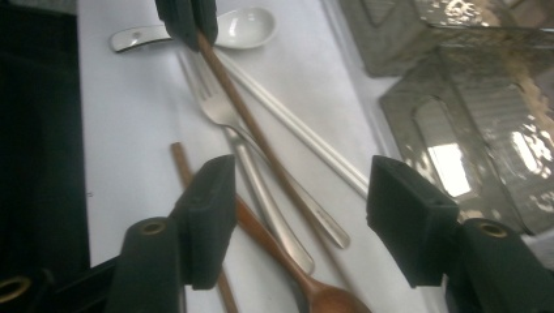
Please tell me the depth of the wooden spoon at (327, 296) as seen from the camera. Use cm. Round it.
19 cm

I'd like the distance from the camera to the metal handle at (275, 215). Use cm. Round it.
21 cm

Based on this photo, what's the distance between pixel (309, 204) and the metal handle at (275, 215)? Use cm. Round it.
3 cm

How far away from the viewer does the loose chopstick at (182, 162) sit? Use cm. Round it.
20 cm

What's the 3D distance the fork at (218, 108) to the wooden spoon at (327, 296)? Use cm. Round it.
16 cm

Which of the fork at (218, 108) and pixel (523, 112) is the camera farther from?
pixel (523, 112)

What is the distance between the camera and pixel (357, 107)? Use cm. Round it.
28 cm

between pixel (29, 223) and pixel (414, 145) which is further from camera
pixel (414, 145)

